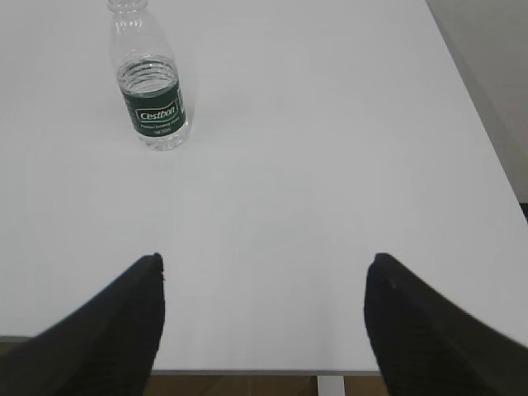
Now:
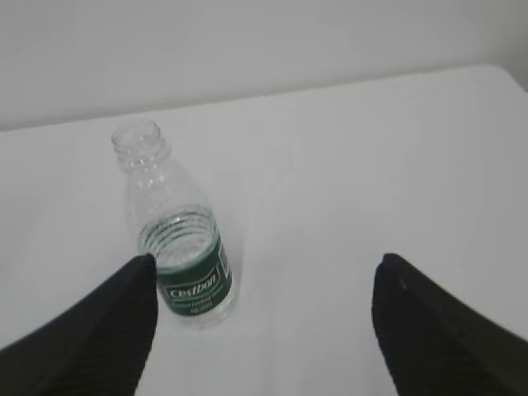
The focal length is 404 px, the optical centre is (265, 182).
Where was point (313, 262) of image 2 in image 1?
[247, 117]
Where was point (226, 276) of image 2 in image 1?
[182, 112]
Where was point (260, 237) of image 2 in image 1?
[210, 97]
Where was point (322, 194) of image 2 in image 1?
[262, 72]
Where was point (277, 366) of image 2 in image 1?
[213, 176]
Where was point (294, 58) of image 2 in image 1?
out of view
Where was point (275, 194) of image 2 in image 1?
[226, 68]
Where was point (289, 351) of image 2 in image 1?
[223, 168]
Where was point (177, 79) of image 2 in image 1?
out of view
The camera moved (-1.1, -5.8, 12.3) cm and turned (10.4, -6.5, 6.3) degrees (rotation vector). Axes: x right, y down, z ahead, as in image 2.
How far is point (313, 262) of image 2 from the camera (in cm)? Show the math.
In image 1: (247, 117)
Lens distortion: small
Without the rotation = (247, 117) rotated by (-10.4, 6.5, -6.3) degrees = (290, 191)
Shift in y = 191 - 262 = -71 px
Pixels from centre = 191 - 182 = 9 px
Depth = (focal length × move down - pixels from centre × move ahead) / shift = (404 × (-5.8) - 9 × 12.3) / (-71) = (-2343.2 - 110.7) / (-71) = -2453.9 / (-71) = 34.6 cm
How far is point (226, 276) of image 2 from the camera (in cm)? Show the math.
In image 1: (182, 112)
Lens distortion: small
Without the rotation = (182, 112) rotated by (-10.4, 6.5, -6.3) degrees = (227, 193)
Shift in y = 193 - 276 = -83 px
Pixels from centre = 193 - 182 = 11 px
Depth = (focal length × move down - pixels from centre × move ahead) / shift = (404 × (-5.8) - 11 × 12.3) / (-83) = (-2343.2 - 135.3) / (-83) = -2478.5 / (-83) = 29.9 cm
